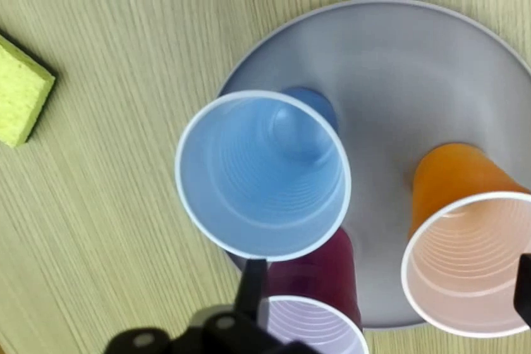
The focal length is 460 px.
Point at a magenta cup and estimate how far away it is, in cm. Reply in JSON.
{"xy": [314, 315], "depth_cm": 29.8}
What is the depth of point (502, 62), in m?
0.302
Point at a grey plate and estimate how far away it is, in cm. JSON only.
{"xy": [426, 84], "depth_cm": 31.5}
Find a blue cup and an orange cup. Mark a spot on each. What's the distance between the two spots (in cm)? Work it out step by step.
Blue cup: at (263, 182), depth ≈ 30.2 cm
Orange cup: at (482, 222), depth ≈ 31.8 cm
Offset in the image plane ≈ 15.1 cm
Depth offset = 31.8 - 30.2 = 1.6 cm
Distance = √(offset in the image plane² + depth offset²) = √(15.1² + 1.6²) = 15.2 cm
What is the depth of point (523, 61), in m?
0.299
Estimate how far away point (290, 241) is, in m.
0.254
